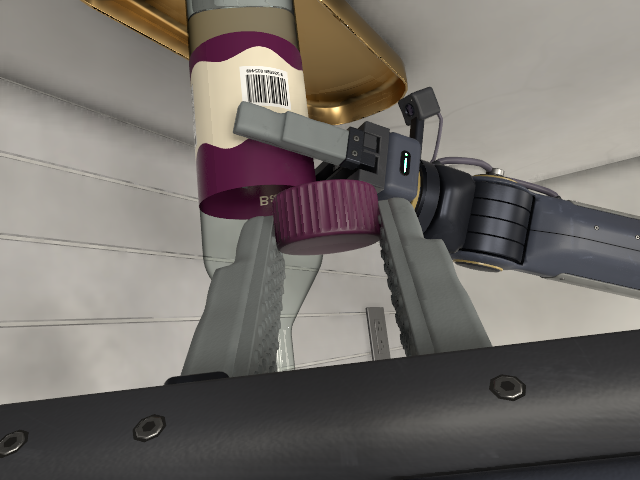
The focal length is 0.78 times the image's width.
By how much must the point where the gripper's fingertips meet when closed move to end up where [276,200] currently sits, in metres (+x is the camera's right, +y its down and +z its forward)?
(-0.016, -0.010, -0.013)

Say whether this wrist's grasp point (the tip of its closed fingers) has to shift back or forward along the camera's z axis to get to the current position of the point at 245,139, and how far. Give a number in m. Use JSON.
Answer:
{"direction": "forward", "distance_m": 0.161}

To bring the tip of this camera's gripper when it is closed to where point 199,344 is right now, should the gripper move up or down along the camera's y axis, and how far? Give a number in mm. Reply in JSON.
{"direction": "down", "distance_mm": 24}

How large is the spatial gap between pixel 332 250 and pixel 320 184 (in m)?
0.029

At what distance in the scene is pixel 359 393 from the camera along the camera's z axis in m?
0.071

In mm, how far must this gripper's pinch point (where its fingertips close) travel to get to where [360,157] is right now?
180

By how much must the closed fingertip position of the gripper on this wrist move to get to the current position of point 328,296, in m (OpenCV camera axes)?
(0.012, 0.102, 0.726)

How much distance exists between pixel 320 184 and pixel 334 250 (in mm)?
30

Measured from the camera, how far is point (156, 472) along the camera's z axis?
6.5cm

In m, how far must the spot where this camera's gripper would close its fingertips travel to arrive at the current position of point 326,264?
0.744

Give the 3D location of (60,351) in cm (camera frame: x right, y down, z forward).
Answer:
(-24.2, 10.4, 46.7)

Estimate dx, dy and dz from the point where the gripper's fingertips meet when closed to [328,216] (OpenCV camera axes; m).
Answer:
(-0.001, -0.005, -0.023)

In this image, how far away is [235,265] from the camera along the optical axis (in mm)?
133

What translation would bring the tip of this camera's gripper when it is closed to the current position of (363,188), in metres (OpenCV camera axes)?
(0.010, -0.013, -0.017)

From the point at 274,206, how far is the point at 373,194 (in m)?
0.030

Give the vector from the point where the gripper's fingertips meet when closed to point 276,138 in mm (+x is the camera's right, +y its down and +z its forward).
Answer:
(-31, -63, 155)

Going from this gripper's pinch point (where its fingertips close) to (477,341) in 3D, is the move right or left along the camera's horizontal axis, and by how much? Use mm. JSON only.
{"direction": "right", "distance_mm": 27}

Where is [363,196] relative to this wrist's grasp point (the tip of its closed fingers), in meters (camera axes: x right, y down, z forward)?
(0.010, -0.011, -0.017)

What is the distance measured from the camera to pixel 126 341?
528mm

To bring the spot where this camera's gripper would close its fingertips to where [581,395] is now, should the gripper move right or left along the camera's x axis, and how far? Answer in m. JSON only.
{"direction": "right", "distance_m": 0.031}
